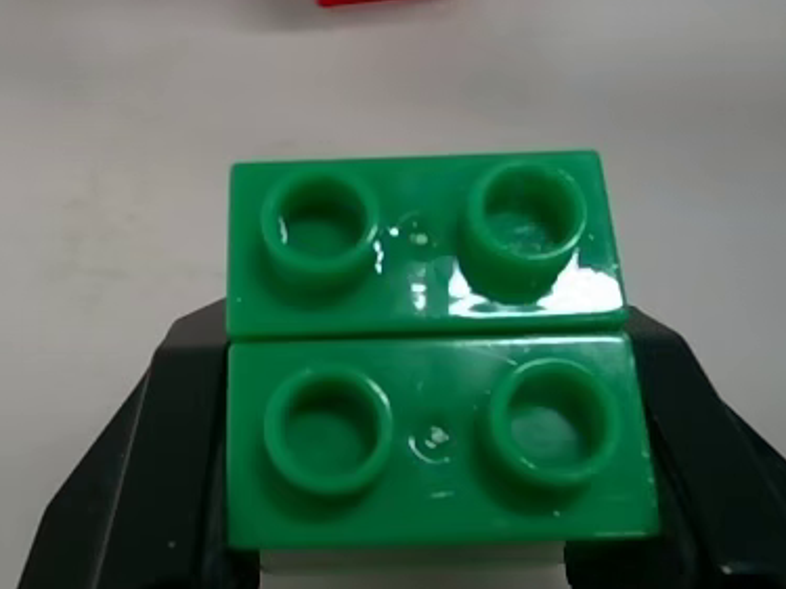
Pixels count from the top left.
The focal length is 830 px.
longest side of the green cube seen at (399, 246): 35mm.
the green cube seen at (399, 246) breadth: 16mm.
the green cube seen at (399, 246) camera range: 75mm.
